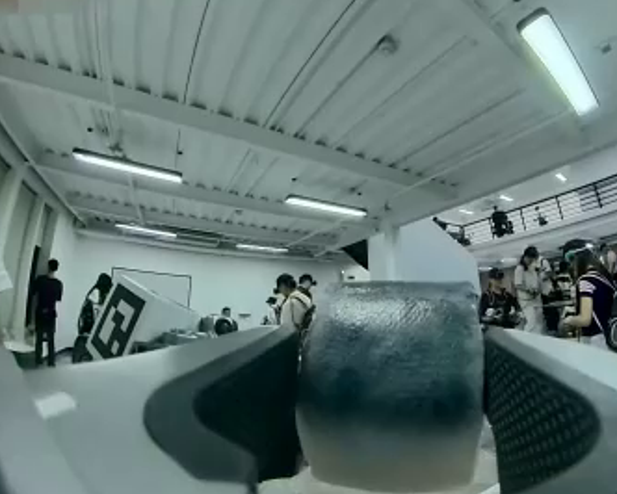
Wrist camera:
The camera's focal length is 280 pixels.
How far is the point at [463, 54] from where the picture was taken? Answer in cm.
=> 145.2 centimeters
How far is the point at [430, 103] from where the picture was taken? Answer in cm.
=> 202.6 centimeters
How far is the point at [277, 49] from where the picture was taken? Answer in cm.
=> 166.7 centimeters
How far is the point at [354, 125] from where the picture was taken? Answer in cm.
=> 247.9 centimeters
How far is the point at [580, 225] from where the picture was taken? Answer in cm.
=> 532.8 centimeters
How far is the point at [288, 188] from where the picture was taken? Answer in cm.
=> 412.9 centimeters
